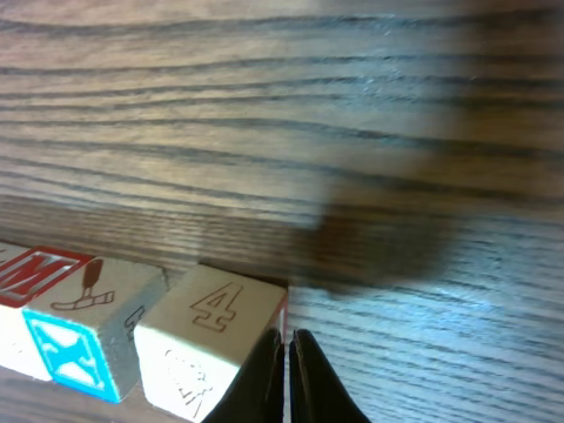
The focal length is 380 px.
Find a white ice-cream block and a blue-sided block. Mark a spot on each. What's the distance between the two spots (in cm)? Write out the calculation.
White ice-cream block: at (197, 333), depth: about 9.4 cm
Blue-sided block: at (67, 342), depth: about 10.9 cm
Offset across the image: about 4.2 cm
Depth offset = 10.9 - 9.4 = 1.5 cm
Straight-line distance = sqrt(offset across the image^2 + depth offset^2) = sqrt(4.2^2 + 1.5^2) = 4.5 cm
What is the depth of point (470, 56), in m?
0.070
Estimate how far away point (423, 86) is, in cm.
7.5
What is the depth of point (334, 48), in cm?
7.8
